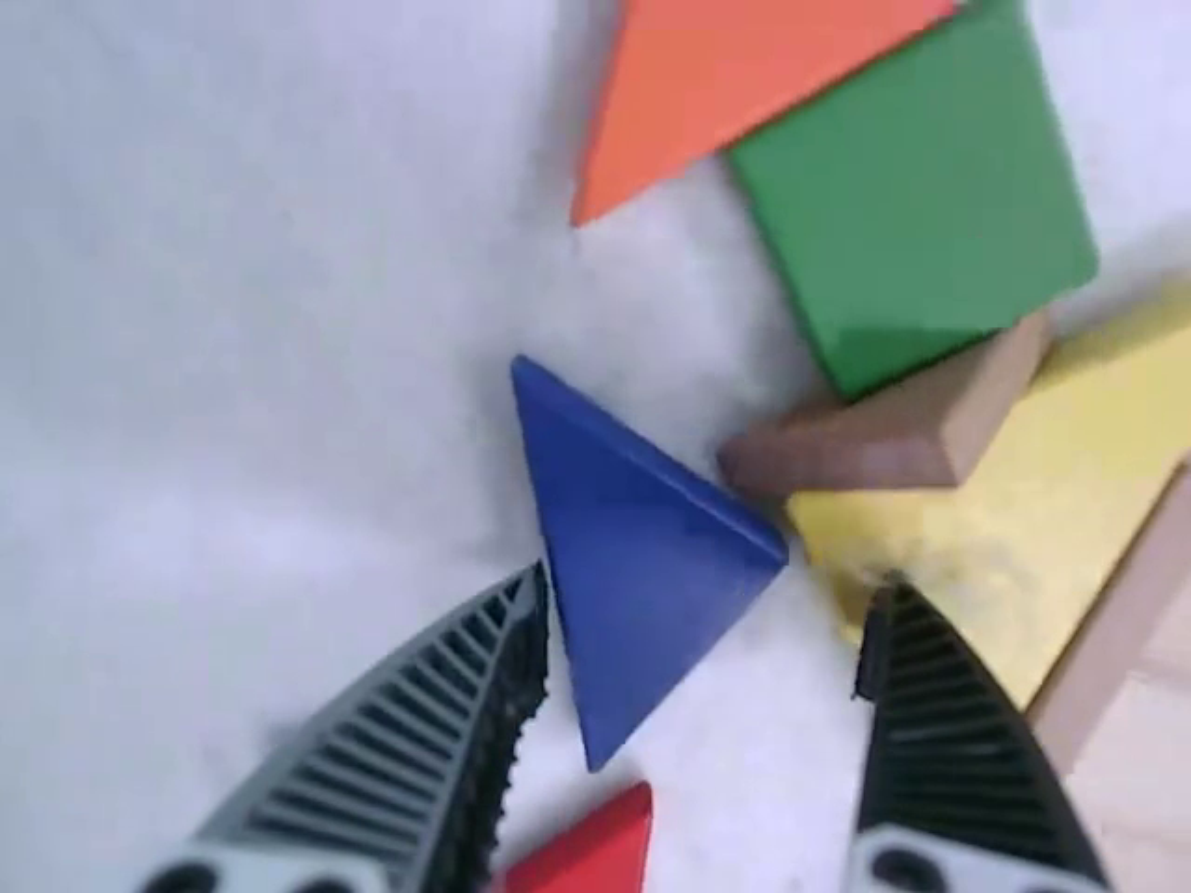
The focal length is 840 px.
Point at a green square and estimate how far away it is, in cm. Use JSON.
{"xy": [910, 203], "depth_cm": 9.4}
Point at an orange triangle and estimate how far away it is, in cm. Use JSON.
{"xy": [745, 73], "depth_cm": 8.7}
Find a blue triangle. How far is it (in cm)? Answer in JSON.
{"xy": [641, 549], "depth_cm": 11.2}
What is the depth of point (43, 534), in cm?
12.0
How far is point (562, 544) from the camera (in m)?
0.111
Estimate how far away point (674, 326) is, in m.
0.108
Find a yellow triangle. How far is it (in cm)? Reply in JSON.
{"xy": [1026, 529], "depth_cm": 10.9}
